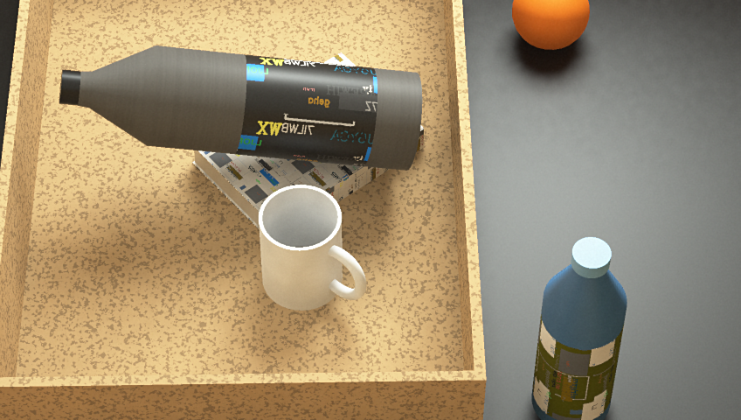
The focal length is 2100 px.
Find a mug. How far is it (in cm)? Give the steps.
Pixel: (308, 266)
Edge pixels: (294, 186), (319, 306)
Size in pixels = √((319 − 294)² + (306 − 186)²) = 123 px
Physical size ≈ 10.9 cm
Depth = focal length × physical size ÷ size in pixels = 2100 × 10.9 ÷ 123 = 186.1 cm
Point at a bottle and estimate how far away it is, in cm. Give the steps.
Pixel: (579, 337)
Edge pixels: (540, 325), (621, 335)
Size in pixels = √((621 − 540)² + (335 − 325)²) = 82 px
Physical size ≈ 6.5 cm
Depth = focal length × physical size ÷ size in pixels = 2100 × 6.5 ÷ 82 = 166.5 cm
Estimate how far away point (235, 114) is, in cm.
180.4
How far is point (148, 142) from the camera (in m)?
1.818
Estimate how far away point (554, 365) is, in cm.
169.5
